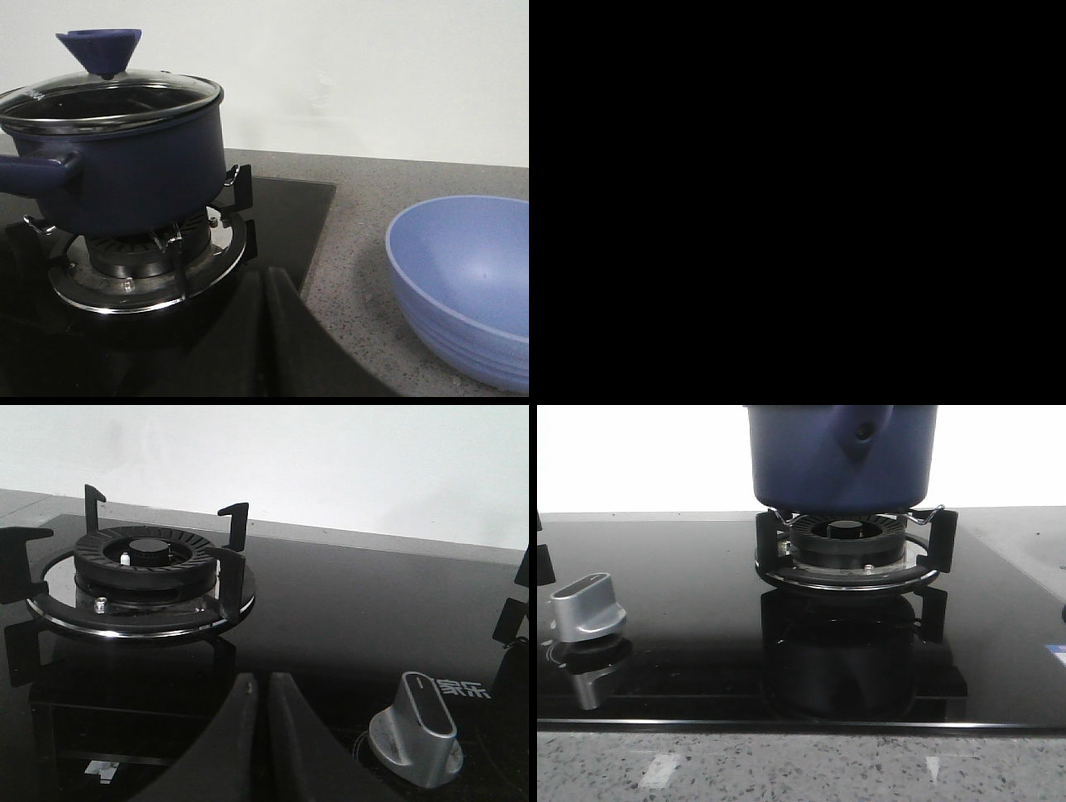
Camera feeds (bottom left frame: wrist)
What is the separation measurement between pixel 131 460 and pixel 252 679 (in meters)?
0.511

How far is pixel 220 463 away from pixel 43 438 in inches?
9.08

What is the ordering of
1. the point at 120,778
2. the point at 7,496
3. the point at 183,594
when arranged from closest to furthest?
the point at 120,778 < the point at 183,594 < the point at 7,496

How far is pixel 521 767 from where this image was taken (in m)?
0.202

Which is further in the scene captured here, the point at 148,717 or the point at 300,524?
the point at 300,524

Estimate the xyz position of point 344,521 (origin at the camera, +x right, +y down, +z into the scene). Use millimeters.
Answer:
(114, -95, 586)

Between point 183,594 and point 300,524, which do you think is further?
point 300,524

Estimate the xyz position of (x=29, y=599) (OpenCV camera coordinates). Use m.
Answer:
(-0.162, 0.009, 0.285)

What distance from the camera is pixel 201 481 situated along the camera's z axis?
55.7 cm

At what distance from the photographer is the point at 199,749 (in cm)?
7.1

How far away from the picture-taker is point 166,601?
0.960 feet

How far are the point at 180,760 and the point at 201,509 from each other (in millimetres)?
531

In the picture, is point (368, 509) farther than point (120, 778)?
Yes

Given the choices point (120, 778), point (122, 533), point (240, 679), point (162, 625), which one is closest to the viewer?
point (240, 679)

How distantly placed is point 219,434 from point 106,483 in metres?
0.170

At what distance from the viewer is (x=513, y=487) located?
1.874ft

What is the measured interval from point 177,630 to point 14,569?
0.378 feet

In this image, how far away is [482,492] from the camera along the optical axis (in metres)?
0.573

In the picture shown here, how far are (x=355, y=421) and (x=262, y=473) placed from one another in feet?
0.448

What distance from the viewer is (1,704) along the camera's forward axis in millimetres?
203

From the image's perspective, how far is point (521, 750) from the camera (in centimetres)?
21.3

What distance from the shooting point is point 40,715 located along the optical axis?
199mm

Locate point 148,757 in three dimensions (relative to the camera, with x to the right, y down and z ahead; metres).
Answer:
(-0.051, 0.076, 0.182)
